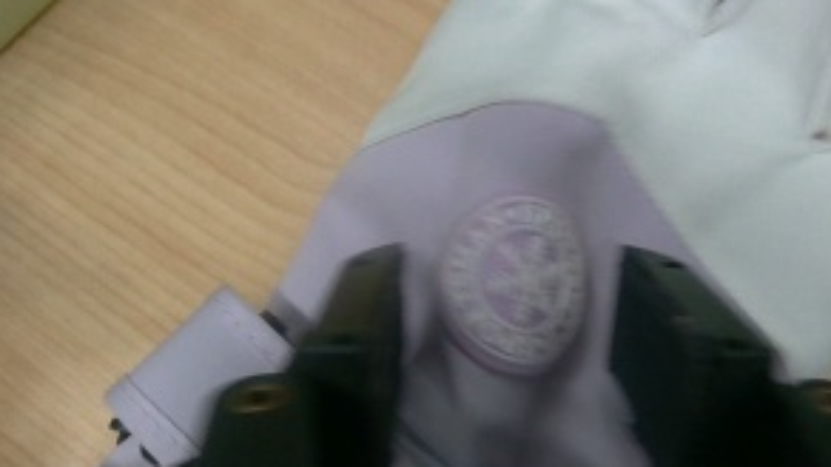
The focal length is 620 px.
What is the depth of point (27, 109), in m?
0.22
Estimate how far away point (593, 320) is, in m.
0.10
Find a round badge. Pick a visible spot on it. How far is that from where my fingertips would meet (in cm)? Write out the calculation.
Where the fingertips would meet: at (497, 306), depth ≈ 11.2 cm
Round badge: at (510, 280), depth ≈ 9.2 cm
Ahead = object depth − fingertip depth = 9.2 − 11.2 = -2.0 cm
Right of the fingertips ≈ 0.0 cm
Down from the fingertips ≈ -0.5 cm
Distance = √(ahead² + right² + down²) = √((-2.0)² + 0.0² + (-0.5)²) = 2.1 cm
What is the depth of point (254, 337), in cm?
9.7
